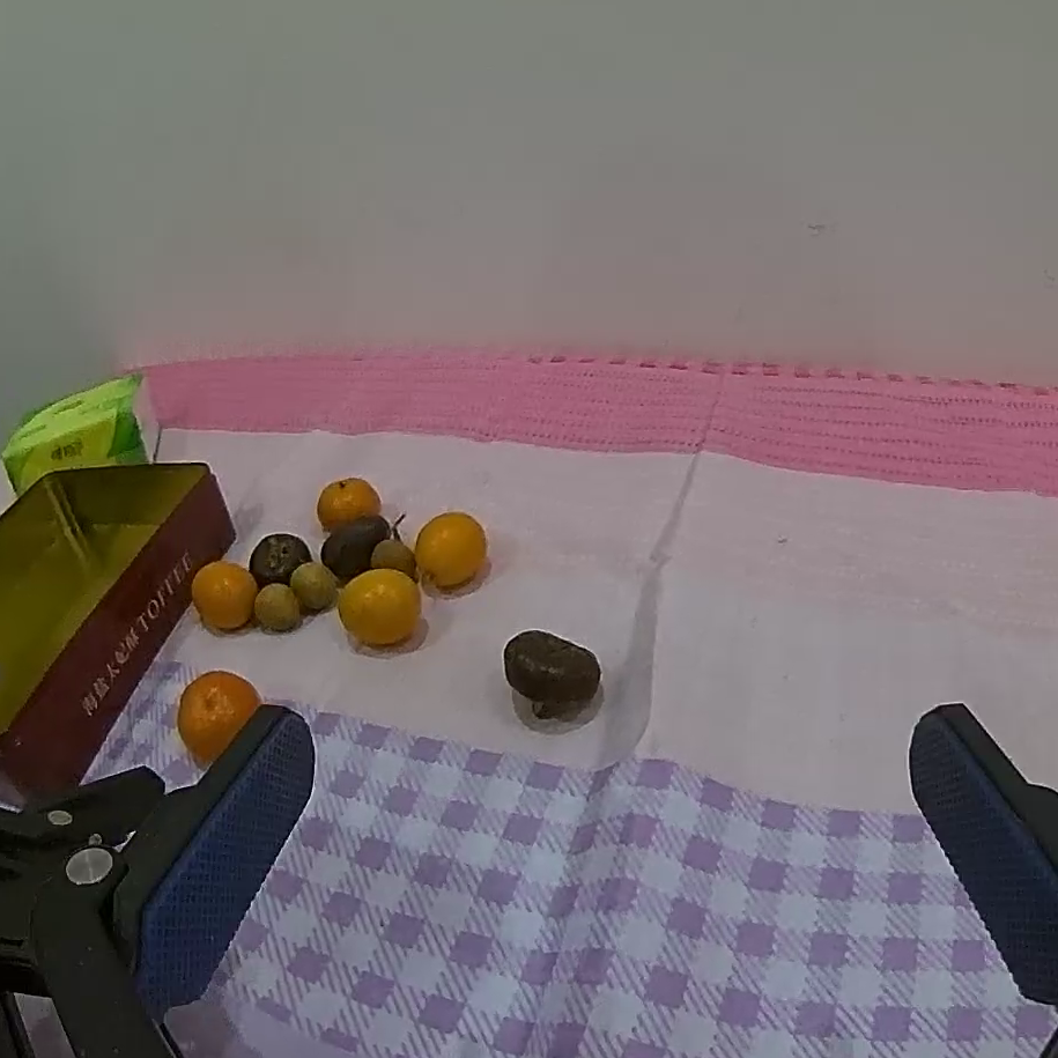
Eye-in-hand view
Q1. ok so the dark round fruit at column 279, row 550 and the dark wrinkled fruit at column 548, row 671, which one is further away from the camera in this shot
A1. dark round fruit

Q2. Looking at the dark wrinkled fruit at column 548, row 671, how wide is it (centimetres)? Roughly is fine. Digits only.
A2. 3

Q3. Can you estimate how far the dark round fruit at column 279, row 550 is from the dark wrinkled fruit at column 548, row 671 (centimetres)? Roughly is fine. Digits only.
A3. 18

